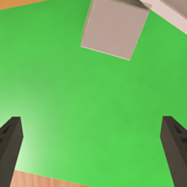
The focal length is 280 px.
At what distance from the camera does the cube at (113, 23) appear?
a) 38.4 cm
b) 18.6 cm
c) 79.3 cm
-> b)
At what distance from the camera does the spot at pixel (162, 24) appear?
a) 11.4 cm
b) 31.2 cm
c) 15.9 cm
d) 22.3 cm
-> d)
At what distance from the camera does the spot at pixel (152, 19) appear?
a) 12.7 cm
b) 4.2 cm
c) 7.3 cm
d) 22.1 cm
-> d)
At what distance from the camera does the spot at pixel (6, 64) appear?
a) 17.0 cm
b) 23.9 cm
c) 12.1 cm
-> b)
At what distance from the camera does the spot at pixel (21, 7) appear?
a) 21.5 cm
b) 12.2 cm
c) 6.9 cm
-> a)
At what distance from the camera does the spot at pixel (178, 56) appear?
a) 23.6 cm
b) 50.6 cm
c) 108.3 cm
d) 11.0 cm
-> a)
